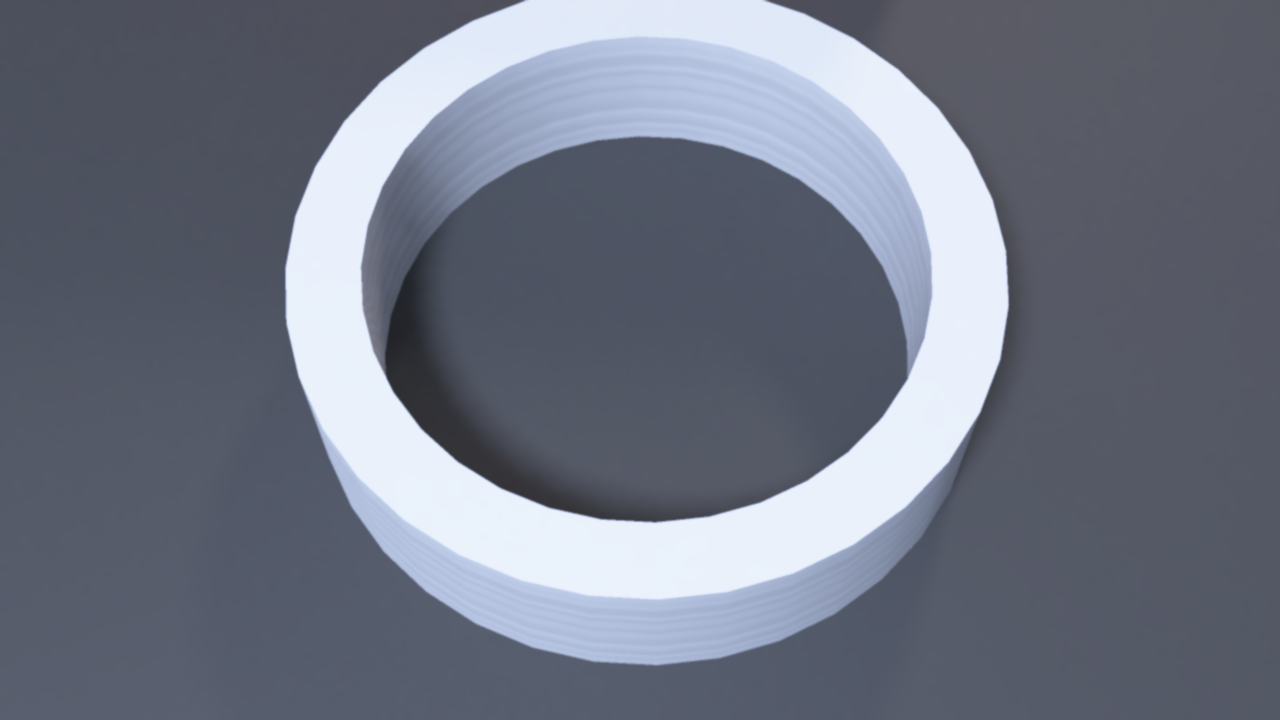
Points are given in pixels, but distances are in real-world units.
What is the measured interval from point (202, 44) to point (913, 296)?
0.12 m

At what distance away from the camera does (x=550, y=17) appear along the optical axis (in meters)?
0.25

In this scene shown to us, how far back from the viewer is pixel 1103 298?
25.2cm

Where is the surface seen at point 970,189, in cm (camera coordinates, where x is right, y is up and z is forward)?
(4.5, 2.3, 23.2)

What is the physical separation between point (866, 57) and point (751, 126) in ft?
0.07

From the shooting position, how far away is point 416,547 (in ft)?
0.71

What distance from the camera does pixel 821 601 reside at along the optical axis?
0.22 meters

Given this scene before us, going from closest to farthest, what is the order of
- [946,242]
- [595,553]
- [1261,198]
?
[595,553] < [946,242] < [1261,198]

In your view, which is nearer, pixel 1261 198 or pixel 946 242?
pixel 946 242

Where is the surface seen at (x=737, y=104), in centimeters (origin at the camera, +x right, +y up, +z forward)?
(1.5, 3.8, 25.5)

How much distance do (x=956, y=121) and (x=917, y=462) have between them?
3.00 inches

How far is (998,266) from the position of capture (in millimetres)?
226

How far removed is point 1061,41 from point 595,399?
9.9 cm

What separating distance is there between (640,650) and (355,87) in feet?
0.35

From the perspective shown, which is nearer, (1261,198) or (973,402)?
(973,402)

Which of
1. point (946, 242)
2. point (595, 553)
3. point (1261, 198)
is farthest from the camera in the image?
point (1261, 198)

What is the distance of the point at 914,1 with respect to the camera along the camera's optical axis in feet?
0.92

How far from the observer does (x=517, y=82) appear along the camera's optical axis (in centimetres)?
24.6

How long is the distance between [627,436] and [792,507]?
3.8cm

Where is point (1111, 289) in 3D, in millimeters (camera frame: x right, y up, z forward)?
(70, 10, 252)

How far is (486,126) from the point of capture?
25.0cm

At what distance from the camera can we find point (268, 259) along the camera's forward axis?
0.26m
